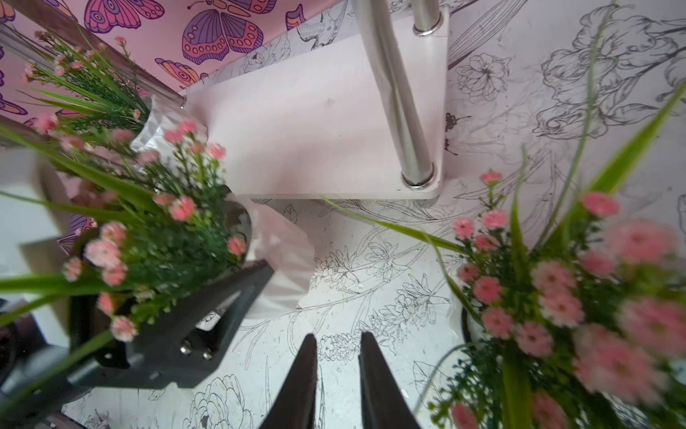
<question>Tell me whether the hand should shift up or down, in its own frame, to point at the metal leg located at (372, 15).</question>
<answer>up</answer>
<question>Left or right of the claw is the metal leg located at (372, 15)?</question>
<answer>right</answer>
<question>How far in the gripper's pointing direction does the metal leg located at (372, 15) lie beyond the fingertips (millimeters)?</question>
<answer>52 mm</answer>
